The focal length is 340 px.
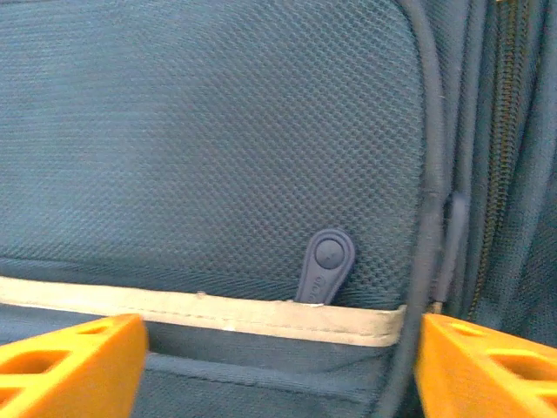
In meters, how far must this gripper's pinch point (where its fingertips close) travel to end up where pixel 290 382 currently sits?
0.016

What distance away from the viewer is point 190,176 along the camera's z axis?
0.105m

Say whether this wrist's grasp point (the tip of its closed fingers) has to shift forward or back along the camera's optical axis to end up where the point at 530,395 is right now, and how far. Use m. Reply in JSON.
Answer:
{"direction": "back", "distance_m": 0.038}

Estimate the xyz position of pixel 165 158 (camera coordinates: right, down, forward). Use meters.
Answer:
(-0.034, -0.015, 0.106)

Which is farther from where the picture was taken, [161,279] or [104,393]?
[161,279]

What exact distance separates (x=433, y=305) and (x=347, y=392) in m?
0.034

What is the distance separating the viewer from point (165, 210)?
0.344 feet

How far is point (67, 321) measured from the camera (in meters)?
0.105

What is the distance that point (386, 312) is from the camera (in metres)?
0.088

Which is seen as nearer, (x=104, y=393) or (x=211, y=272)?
(x=104, y=393)

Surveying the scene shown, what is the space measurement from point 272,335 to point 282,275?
0.055ft

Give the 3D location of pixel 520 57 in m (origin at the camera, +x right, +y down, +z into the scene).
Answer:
(0.068, -0.041, 0.095)

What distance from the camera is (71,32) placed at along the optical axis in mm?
114

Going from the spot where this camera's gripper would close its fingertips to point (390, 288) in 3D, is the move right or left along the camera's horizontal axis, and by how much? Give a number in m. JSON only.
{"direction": "right", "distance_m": 0.029}

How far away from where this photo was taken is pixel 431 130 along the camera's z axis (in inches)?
3.57

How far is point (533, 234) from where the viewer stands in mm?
90

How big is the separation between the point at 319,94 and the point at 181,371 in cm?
9.0

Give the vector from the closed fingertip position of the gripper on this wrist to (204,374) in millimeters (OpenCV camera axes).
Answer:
(-22, 16, 8)

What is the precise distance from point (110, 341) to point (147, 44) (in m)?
0.086

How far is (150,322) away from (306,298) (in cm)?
4.6

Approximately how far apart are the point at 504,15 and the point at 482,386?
0.095 metres

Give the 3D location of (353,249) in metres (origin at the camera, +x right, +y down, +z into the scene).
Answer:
(0.021, 0.011, 0.091)

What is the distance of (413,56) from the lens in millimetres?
94

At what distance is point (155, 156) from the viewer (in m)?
0.107
